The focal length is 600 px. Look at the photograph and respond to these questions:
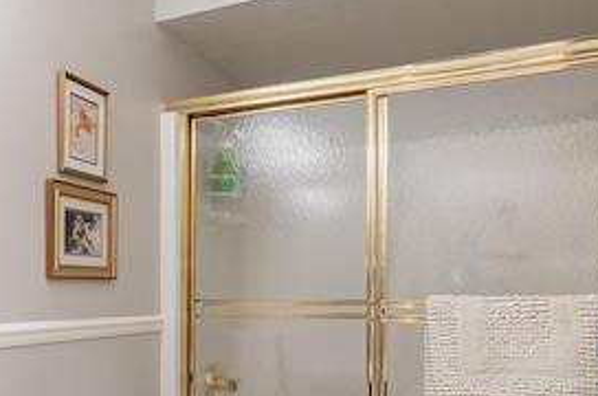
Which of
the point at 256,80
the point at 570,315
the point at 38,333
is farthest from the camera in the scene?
the point at 256,80

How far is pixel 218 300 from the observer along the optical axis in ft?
7.16

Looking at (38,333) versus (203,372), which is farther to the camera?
(203,372)

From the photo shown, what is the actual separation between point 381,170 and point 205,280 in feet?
2.38

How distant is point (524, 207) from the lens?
6.45ft

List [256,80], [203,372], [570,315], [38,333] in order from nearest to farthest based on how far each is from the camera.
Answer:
[38,333], [570,315], [203,372], [256,80]

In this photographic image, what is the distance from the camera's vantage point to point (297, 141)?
2219 mm

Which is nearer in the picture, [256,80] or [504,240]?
[504,240]

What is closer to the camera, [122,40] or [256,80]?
[122,40]

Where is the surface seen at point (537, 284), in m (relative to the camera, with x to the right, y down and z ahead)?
(0.68, 0.27, 1.90)

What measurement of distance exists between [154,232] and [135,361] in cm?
48

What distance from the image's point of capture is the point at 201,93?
2.67 meters

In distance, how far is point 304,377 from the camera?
208 centimetres

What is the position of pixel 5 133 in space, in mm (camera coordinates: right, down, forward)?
(-740, -165, 1444)

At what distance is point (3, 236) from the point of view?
140 cm

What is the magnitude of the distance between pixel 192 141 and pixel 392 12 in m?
0.88

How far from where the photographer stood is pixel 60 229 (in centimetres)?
159

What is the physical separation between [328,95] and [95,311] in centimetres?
108

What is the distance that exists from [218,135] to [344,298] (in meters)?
0.77

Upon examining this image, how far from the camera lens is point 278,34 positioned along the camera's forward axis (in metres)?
2.57

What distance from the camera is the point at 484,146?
202 centimetres

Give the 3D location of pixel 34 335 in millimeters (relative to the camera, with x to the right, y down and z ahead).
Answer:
(-694, 358, 1452)

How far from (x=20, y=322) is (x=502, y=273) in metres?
1.40
